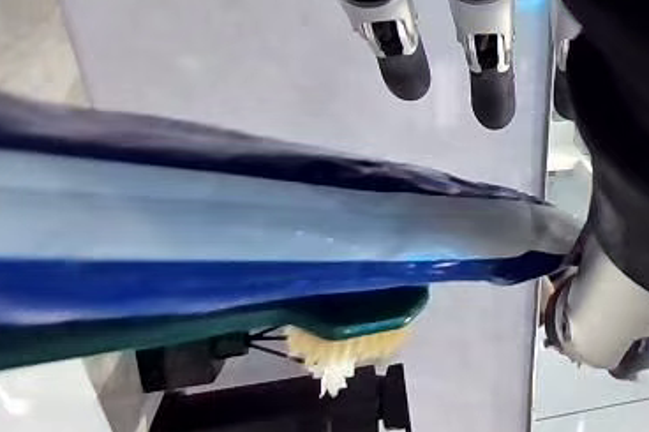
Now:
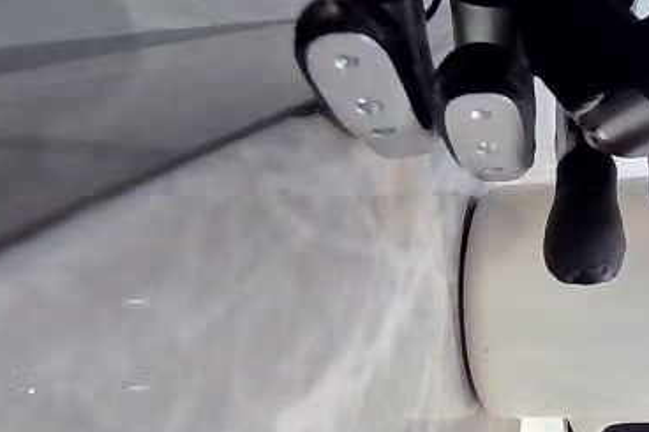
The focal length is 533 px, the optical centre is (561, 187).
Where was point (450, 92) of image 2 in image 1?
moved
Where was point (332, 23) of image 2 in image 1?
moved
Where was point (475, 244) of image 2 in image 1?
out of view
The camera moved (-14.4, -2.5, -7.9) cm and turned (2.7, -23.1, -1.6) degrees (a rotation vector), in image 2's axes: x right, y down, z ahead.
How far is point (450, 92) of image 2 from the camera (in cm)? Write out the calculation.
Match in image 1: it moved, so can't triangulate
Depth: about 9.6 cm
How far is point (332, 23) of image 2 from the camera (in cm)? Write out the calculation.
Match in image 1: it moved, so can't triangulate
Depth: about 8.5 cm
